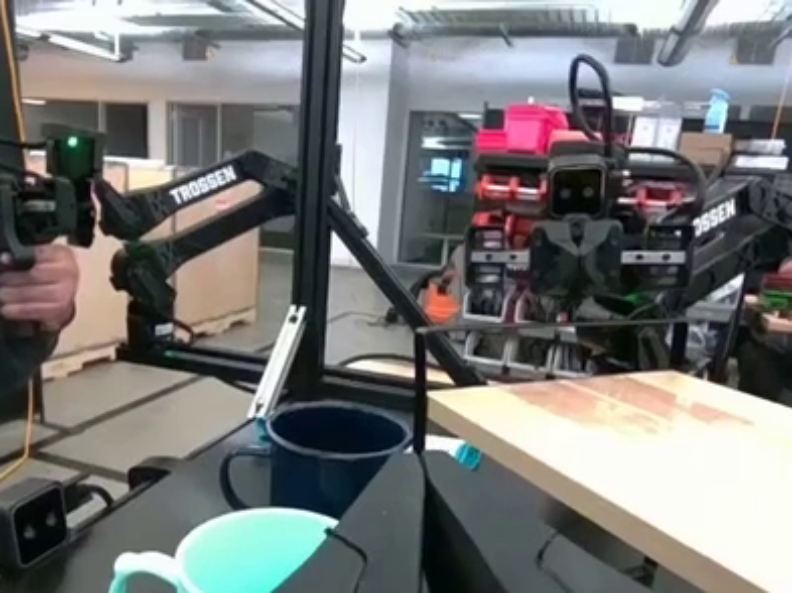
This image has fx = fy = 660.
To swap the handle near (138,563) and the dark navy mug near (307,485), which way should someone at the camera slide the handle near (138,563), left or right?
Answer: Right.
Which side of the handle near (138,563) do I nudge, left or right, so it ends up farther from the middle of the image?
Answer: Right.
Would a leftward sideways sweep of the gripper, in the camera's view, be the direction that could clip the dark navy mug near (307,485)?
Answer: Yes.
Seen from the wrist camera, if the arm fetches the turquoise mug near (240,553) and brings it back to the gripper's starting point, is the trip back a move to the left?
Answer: No.
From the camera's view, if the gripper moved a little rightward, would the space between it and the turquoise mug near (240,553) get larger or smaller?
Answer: Larger.
